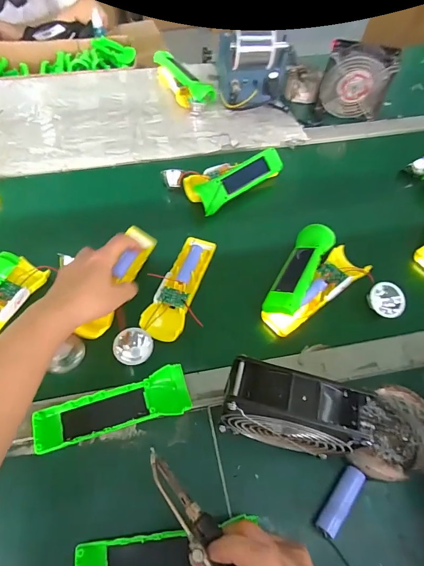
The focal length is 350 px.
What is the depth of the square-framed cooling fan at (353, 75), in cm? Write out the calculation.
Endpoints: (360, 42), (346, 119)
Physical size ≈ 15.0 cm
Size in the image = √((360 − 346)² + (119 − 42)²) = 78 px
Depth = focal length × physical size / size in the image = 350 × 15.0 / 78 = 67.3 cm
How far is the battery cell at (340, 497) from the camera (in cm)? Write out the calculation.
Endpoints: (359, 470), (323, 533)
Physical size ≈ 7.0 cm
Size in the image = √((359 − 323)² + (533 − 470)²) = 73 px
Depth = focal length × physical size / size in the image = 350 × 7.0 / 73 = 33.6 cm
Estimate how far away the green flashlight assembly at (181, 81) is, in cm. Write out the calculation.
Endpoints: (153, 56), (215, 101)
Physical size ≈ 16.0 cm
Size in the image = √((215 − 153)² + (101 − 56)²) = 77 px
Depth = focal length × physical size / size in the image = 350 × 16.0 / 77 = 72.7 cm
